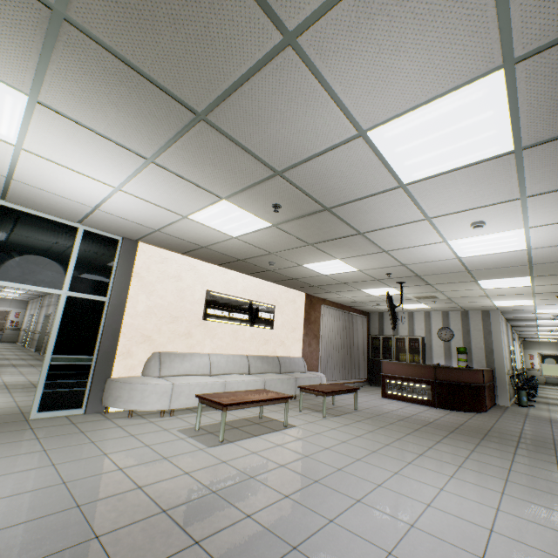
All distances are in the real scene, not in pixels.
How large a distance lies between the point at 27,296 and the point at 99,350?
18835 millimetres

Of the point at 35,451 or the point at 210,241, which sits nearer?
the point at 35,451

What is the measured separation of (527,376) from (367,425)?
82.9 ft

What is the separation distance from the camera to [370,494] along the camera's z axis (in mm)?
2879

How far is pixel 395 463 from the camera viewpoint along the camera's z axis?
376 centimetres

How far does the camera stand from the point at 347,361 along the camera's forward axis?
11422mm

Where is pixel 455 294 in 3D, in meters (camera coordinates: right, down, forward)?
(5.24, 0.45, 8.27)

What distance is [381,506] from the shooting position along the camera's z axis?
2682 mm

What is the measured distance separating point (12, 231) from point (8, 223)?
0.43 feet

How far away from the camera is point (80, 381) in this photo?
16.1 ft

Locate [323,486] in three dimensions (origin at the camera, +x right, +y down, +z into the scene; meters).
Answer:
(0.47, 2.21, 2.96)

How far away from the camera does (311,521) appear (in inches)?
92.7

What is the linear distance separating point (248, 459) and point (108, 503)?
5.25ft

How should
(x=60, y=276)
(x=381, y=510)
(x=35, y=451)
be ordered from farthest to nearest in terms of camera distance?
1. (x=60, y=276)
2. (x=35, y=451)
3. (x=381, y=510)

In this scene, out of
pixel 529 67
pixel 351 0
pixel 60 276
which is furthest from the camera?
pixel 60 276

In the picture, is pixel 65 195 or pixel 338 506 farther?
pixel 65 195

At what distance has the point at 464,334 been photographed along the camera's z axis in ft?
35.5

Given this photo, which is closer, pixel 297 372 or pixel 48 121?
pixel 48 121

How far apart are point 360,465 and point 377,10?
445cm

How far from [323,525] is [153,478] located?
5.73 feet

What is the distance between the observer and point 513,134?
7.73ft

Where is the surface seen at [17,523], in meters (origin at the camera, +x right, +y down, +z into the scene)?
(-1.93, 1.80, 2.06)

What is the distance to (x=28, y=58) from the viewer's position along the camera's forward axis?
201cm
